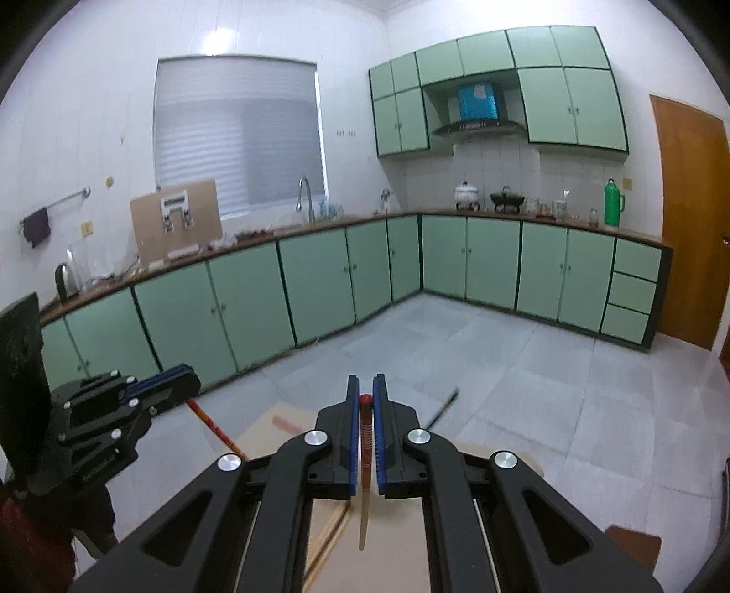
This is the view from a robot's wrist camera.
[request] Does the beige table located at 398,547 appear deeper in the image than the point at 281,347? Answer yes or no.
[reply] No
[request] Depth check: which is nearer the camera, the point at 578,234 or the point at 262,203?
[reply] The point at 578,234
[request] how far away is the point at 341,166 from the camera in this shot
In feet, please.
[reply] About 7.6 feet
[request] Say which is more distant from the camera: the point at 218,297 or the point at 278,438.
[reply] The point at 218,297
[request] What's the range from the camera to the point at 568,289 in feet?
[reply] About 5.2 feet
